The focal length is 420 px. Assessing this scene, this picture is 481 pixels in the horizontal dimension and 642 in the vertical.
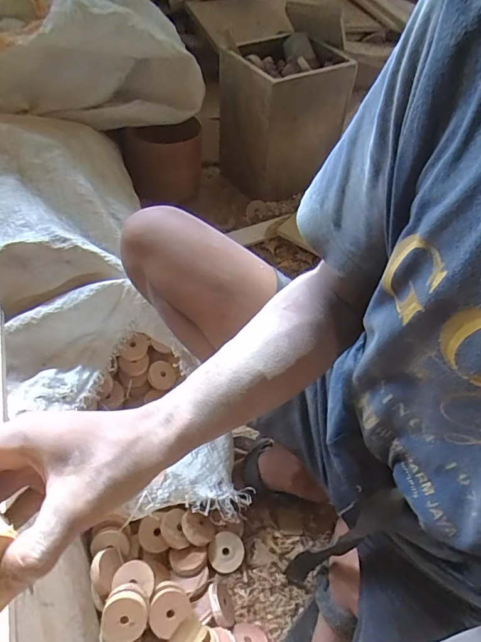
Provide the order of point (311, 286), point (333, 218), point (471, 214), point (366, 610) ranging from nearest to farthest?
1. point (471, 214)
2. point (333, 218)
3. point (311, 286)
4. point (366, 610)

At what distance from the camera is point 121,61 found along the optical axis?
0.82 metres

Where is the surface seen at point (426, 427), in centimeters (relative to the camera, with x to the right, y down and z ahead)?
(13.7, 7.8, 31.1)

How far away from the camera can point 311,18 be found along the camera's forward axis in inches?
37.70

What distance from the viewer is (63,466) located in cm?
23.1

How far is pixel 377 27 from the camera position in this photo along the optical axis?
1.73 metres

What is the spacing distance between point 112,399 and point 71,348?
10.8 cm

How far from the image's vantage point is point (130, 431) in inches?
9.95

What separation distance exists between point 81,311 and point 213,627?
0.48 meters

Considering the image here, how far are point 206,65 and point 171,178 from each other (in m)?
0.59

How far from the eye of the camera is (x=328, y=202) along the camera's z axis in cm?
33.8

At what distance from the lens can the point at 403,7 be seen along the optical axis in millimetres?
1797

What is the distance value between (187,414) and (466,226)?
194 millimetres

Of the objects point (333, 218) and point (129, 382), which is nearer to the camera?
point (333, 218)

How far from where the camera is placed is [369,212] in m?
0.30

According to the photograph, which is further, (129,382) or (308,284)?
(129,382)

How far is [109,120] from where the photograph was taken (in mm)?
890

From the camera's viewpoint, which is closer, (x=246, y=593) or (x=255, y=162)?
(x=246, y=593)

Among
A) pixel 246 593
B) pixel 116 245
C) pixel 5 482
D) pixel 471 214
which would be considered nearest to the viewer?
pixel 471 214

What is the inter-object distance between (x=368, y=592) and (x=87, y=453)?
0.37 m

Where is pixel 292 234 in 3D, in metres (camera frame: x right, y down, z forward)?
(0.122, -0.204, 0.997)

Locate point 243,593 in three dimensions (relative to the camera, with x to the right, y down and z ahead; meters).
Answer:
(0.004, 0.373, 0.577)

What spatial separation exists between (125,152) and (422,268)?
0.81 m
